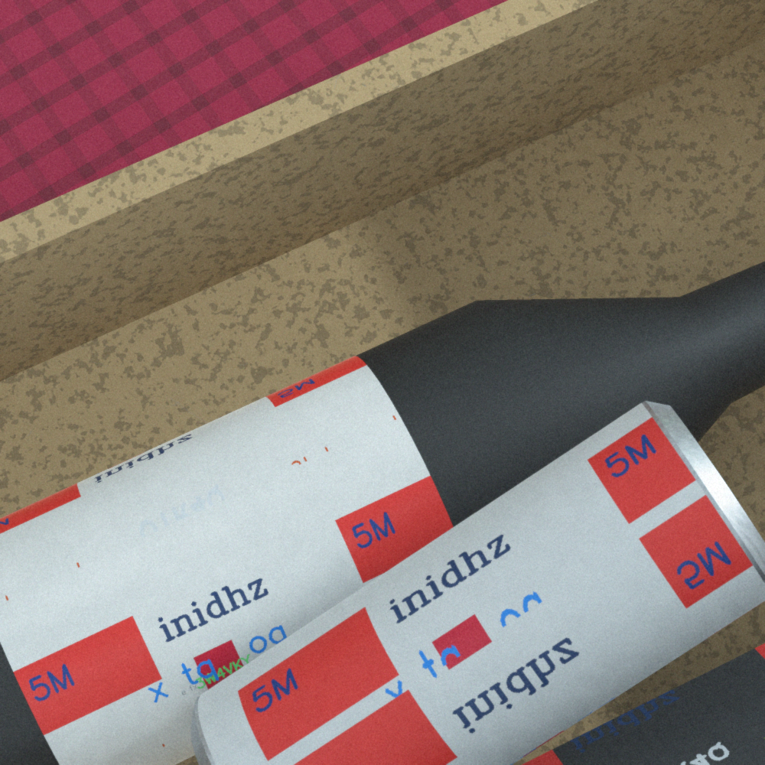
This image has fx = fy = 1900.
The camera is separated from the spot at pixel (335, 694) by 0.422 m.
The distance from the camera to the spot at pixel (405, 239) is 0.566 m.
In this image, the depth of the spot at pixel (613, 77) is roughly 0.561 m.
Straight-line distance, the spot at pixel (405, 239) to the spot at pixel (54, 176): 0.109 m.
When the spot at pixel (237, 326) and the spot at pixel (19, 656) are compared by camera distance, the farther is the spot at pixel (237, 326).
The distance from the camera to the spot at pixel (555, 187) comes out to 0.571 m.
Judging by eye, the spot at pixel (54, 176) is 0.578 m from the camera.
